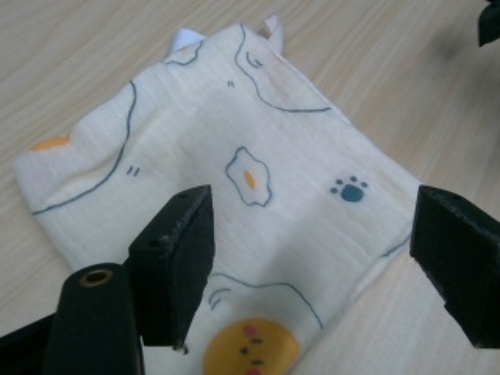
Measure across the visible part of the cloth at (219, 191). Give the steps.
Physical size ≈ 14.3 cm
Edges: (136, 77), (321, 331)
Apparent size = √((321 − 136)² + (331 − 77)²) = 314 px
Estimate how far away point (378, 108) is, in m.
0.21
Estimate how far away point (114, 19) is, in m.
0.21
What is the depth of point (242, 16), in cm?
23.3
